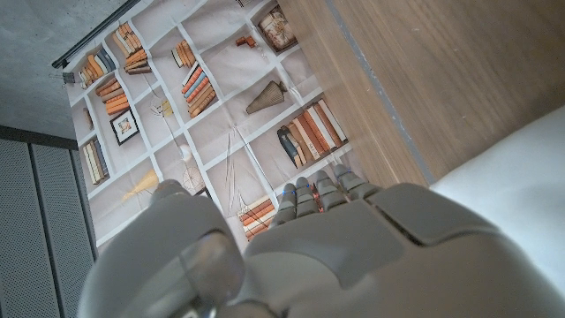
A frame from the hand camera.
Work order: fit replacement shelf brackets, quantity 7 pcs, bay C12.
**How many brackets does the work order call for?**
7 pcs

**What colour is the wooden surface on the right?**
Brown

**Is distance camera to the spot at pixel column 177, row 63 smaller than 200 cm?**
yes

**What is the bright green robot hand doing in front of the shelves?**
The hand is grey, not green; it's just held out.

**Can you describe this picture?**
A robotic hand reaches out in front of a printed backdrop of shelves holding books and ornaments, with a wooden surface to the right.

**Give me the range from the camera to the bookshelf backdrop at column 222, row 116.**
63.1 cm

